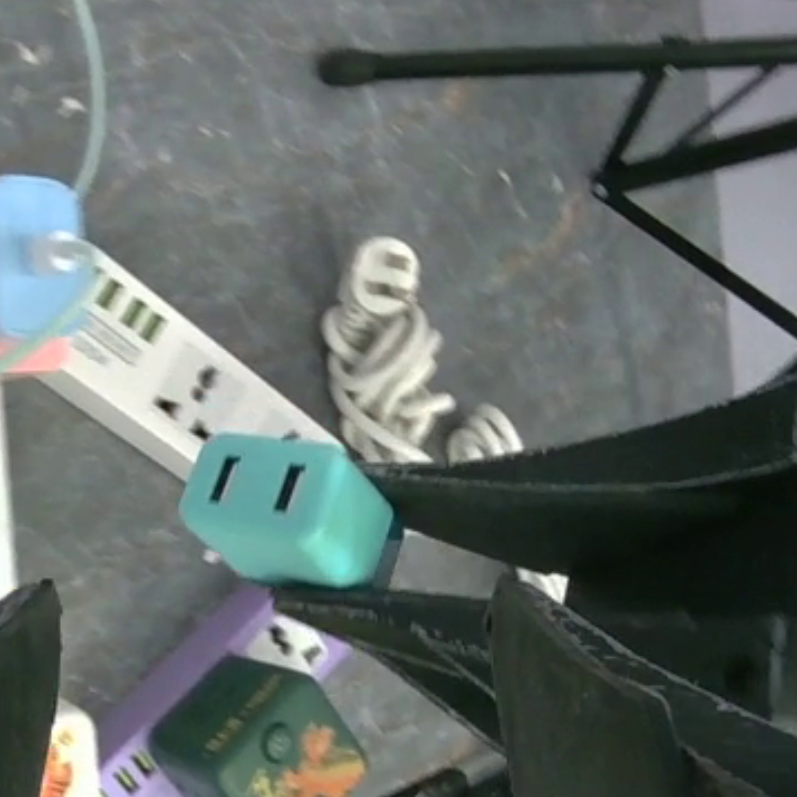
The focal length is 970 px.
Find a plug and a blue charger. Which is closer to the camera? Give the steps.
Plug: at (284, 507), depth ≈ 22.1 cm
Blue charger: at (14, 273), depth ≈ 25.3 cm
Compare the depths: 22.1 < 25.3
Closer to the camera: plug
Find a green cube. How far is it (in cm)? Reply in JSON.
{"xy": [257, 753], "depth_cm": 35.7}
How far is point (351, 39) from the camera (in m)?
0.490
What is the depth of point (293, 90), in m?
0.469
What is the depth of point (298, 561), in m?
0.227
